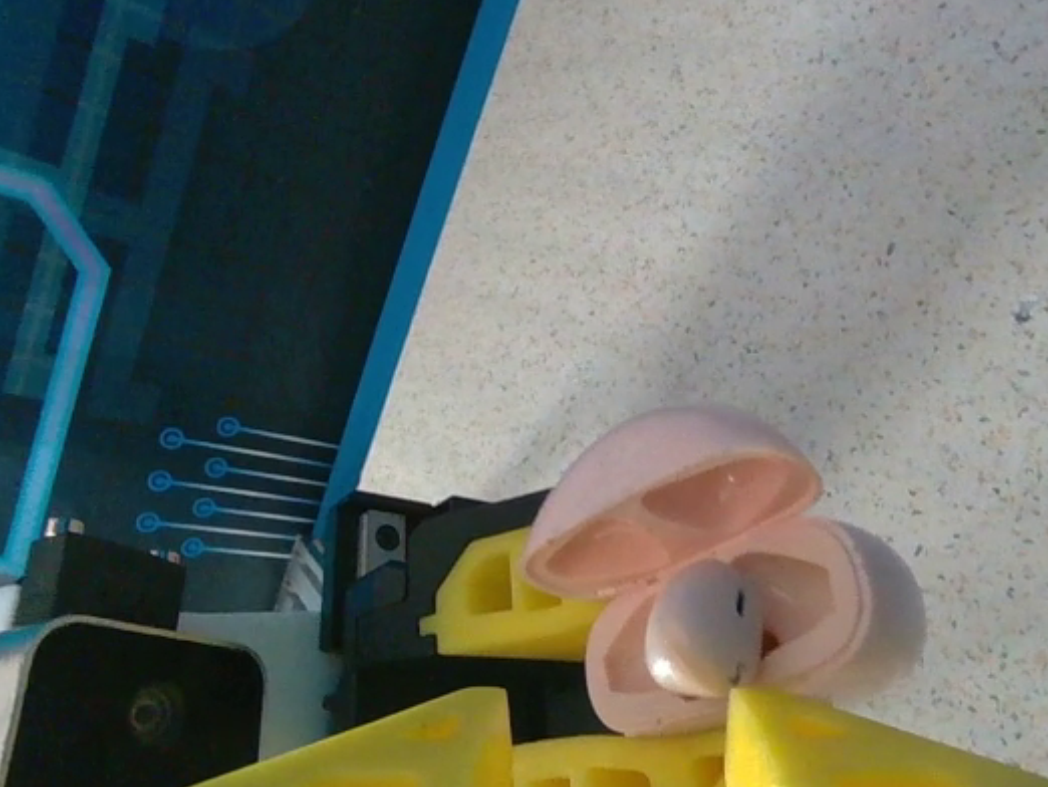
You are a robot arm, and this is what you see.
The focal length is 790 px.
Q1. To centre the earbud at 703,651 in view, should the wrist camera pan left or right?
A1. Right

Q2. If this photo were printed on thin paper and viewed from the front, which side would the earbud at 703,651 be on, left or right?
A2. Right

